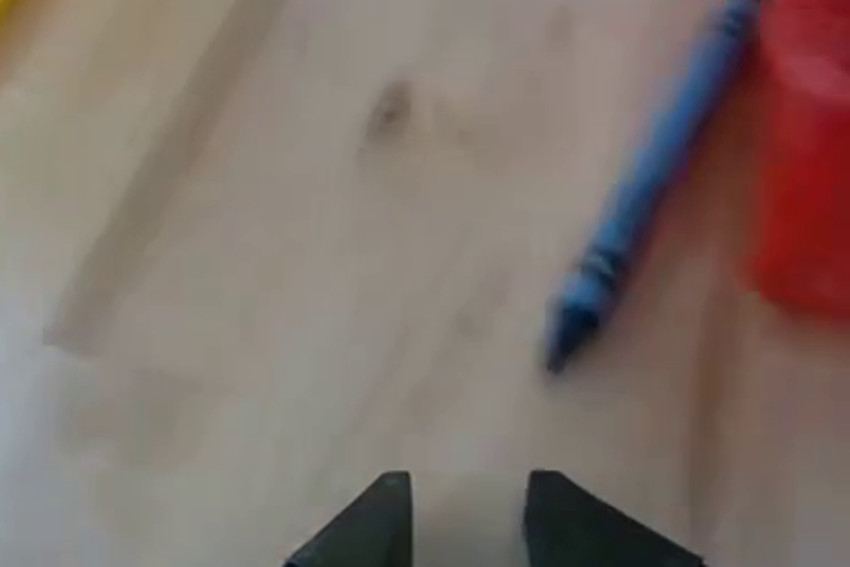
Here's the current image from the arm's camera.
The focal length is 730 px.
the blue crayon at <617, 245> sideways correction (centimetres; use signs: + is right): 2.5
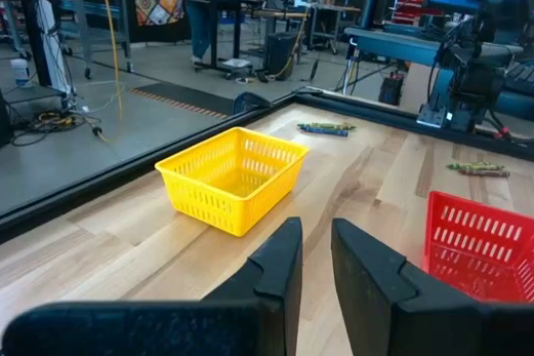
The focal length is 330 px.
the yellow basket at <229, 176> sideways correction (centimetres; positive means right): -8.9
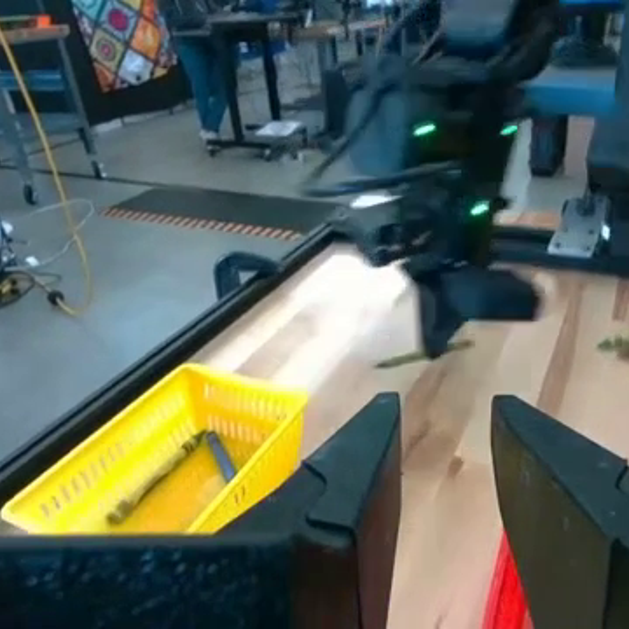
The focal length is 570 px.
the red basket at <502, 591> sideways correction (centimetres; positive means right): 3.8
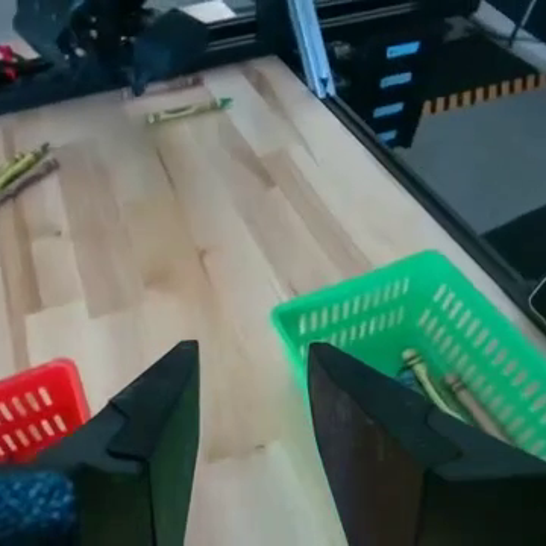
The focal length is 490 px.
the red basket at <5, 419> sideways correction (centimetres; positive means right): -11.8
